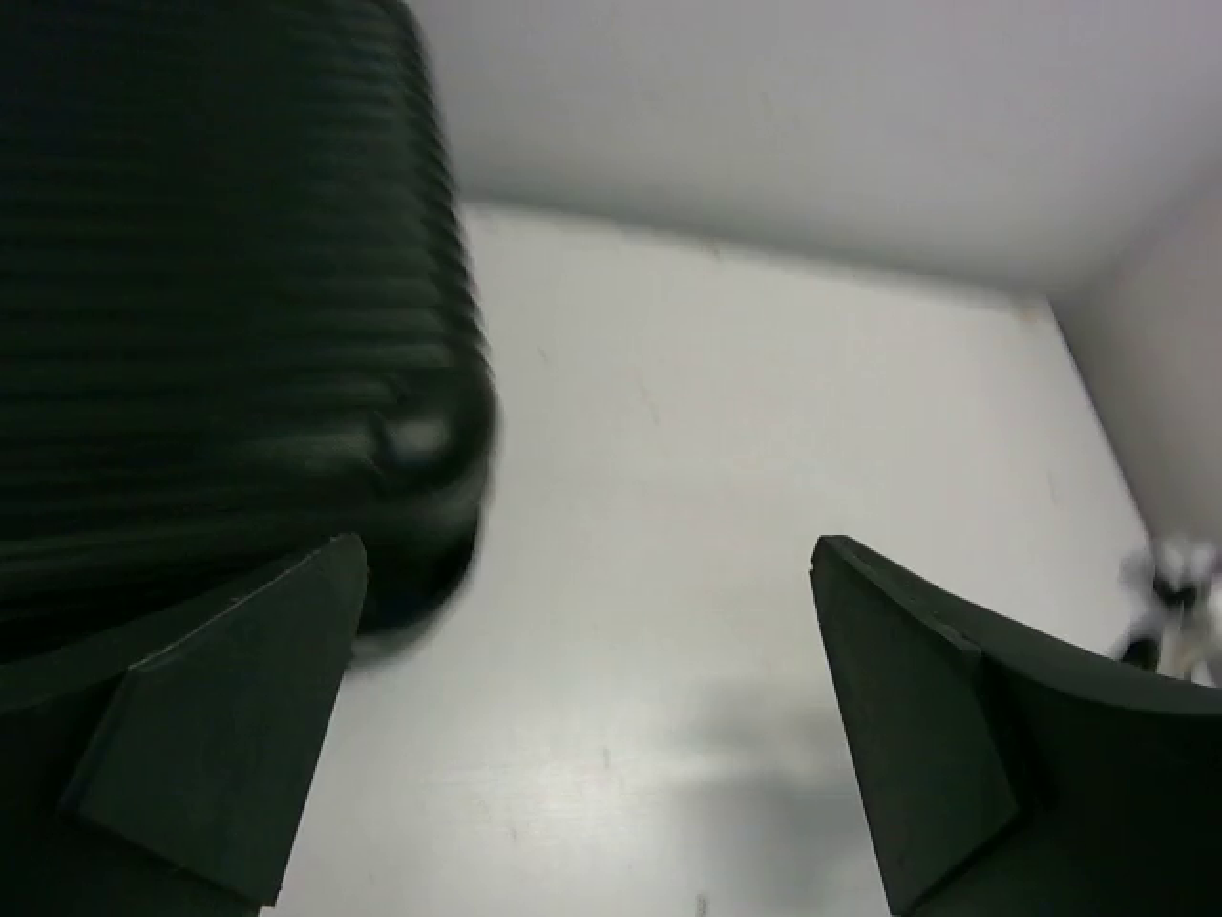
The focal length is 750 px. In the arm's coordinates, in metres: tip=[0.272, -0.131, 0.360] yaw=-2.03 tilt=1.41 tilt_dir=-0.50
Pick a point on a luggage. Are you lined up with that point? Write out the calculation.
Luggage: pixel (212, 325)
Spot straight below the gripper: (428, 772)
Offset right in the picture ~ -0.128 m
Offset up in the picture ~ 0.155 m
Picture right, in the arm's axes = (cos(yaw), sin(yaw)) = (cos(-2.03), sin(-2.03)) = (-0.443, -0.896)
Picture up, in the arm's axes = (-sin(yaw), cos(yaw)) = (0.896, -0.443)
Move = offset right * picture right + offset up * picture up = -0.128 * (-0.443, -0.896) + 0.155 * (0.896, -0.443) = (0.196, 0.046) m
New position = tip + move = (0.272, -0.131) + (0.196, 0.046) = (0.468, -0.085) m
Length of the move = sqrt(0.196**2 + 0.046**2) = 0.201 m
Lined up (within 0.02 m)? 0.201 >= 0.02, so no
